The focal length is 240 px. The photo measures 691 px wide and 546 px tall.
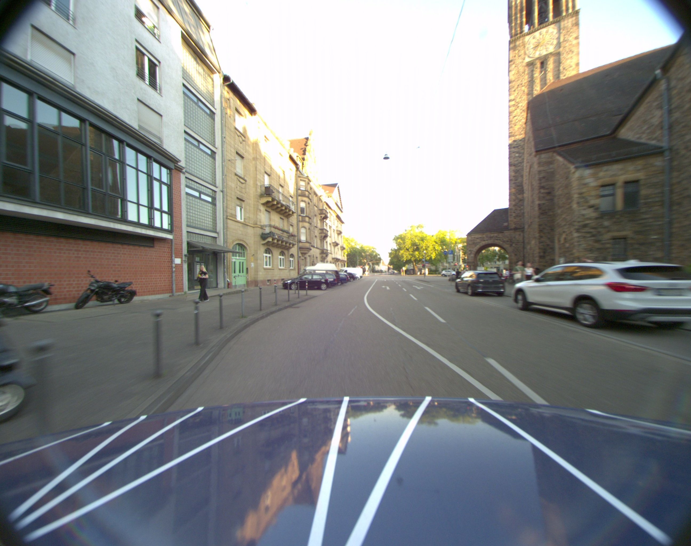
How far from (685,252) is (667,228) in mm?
1717

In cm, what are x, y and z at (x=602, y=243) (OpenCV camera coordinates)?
(1334, -165, 1264)

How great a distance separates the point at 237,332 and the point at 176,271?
9529 mm

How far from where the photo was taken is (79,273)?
916cm

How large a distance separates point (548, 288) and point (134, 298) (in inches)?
610

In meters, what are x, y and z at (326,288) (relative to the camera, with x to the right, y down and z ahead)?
(-1.80, 1.07, 21.25)

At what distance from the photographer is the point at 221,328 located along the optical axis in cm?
701

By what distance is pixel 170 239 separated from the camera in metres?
12.6

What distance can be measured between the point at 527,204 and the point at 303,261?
2952cm

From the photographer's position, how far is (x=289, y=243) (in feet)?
85.1

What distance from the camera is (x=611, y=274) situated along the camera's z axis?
548 cm

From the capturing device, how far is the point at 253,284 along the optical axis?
69.9 ft

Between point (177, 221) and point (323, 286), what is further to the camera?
point (323, 286)

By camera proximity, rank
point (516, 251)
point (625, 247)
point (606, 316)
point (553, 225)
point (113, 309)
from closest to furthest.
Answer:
point (606, 316)
point (113, 309)
point (625, 247)
point (553, 225)
point (516, 251)

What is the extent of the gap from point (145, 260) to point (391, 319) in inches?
472

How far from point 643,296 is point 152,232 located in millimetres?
16776

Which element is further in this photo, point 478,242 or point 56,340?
point 478,242

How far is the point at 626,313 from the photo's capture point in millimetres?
5054

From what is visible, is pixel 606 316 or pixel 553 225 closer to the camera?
pixel 606 316

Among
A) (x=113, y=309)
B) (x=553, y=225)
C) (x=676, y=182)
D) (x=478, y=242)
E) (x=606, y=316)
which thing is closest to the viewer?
(x=606, y=316)

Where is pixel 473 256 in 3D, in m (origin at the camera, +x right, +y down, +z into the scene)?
(18.79, -2.90, 36.12)

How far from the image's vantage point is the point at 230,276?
717 inches

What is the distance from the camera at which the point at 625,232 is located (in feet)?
39.9
